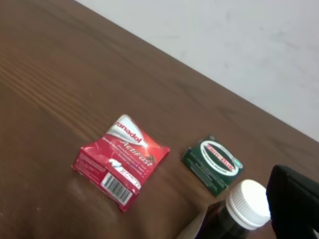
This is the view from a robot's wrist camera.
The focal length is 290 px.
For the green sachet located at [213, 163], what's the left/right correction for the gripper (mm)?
right: 110 mm
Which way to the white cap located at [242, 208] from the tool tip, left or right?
right
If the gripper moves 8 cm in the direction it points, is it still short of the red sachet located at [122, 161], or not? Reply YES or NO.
YES
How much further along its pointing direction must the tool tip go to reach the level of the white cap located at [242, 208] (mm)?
approximately 72 mm
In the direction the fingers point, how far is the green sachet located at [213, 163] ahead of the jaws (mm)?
approximately 204 mm
